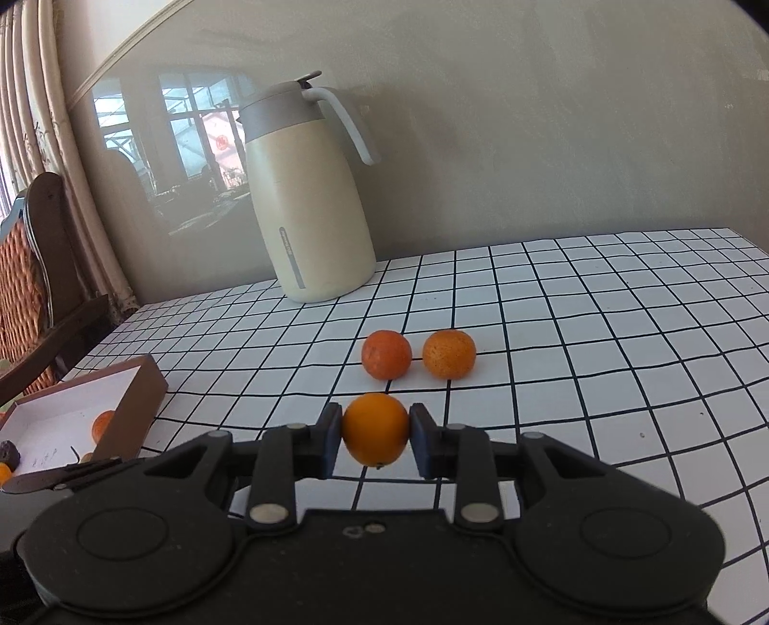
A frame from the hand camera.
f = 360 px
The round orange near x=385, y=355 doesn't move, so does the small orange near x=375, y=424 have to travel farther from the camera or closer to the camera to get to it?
Farther.
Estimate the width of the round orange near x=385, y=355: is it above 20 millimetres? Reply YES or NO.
YES.
